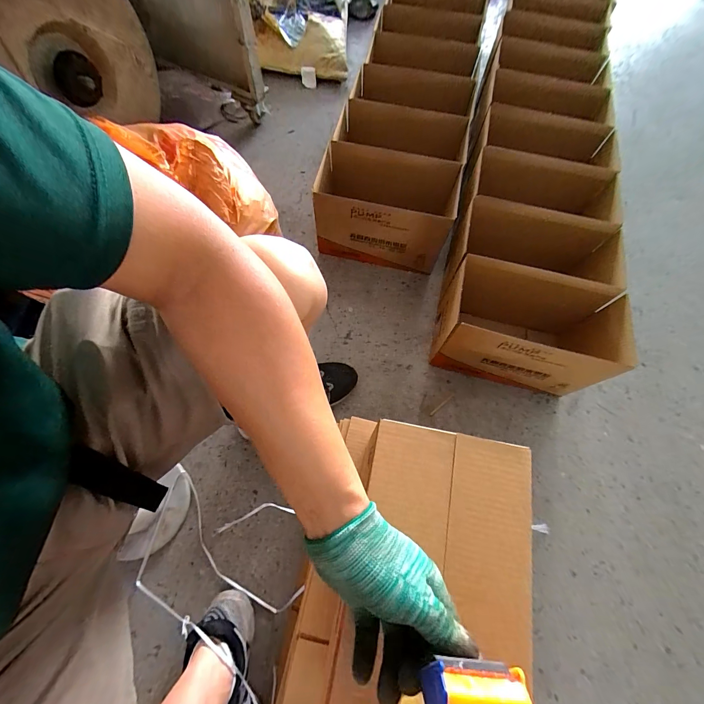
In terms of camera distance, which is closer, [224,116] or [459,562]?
[459,562]

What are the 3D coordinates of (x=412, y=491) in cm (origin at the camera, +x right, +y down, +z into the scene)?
(6.6, 15.2, 35.1)

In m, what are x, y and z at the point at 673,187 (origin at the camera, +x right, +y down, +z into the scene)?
(1.108, -0.566, 1.106)

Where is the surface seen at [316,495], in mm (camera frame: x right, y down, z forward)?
(-28, 112, 251)

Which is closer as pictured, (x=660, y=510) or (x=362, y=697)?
(x=362, y=697)

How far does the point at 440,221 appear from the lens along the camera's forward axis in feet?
2.435

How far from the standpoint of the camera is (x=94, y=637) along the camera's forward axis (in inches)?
13.41

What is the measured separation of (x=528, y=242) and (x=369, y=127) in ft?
1.829

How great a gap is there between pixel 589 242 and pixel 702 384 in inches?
18.83

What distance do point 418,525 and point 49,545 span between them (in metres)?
0.342

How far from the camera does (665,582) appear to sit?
0.647 metres

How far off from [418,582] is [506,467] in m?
0.179

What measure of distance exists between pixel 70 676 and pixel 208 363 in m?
0.349

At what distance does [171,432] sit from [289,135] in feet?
3.690

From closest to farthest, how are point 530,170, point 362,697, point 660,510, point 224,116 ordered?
point 362,697 → point 660,510 → point 530,170 → point 224,116

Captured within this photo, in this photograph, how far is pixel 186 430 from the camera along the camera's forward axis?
0.398 m

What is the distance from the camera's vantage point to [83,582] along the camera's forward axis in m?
0.343

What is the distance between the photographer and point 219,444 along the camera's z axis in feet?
2.416

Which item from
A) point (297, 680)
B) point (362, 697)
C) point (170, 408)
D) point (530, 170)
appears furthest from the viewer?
point (530, 170)

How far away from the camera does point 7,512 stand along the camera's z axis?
0.737 feet

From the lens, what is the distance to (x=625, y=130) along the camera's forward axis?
47.78 inches

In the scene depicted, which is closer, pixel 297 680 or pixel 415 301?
pixel 297 680

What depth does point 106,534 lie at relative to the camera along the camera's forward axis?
350mm
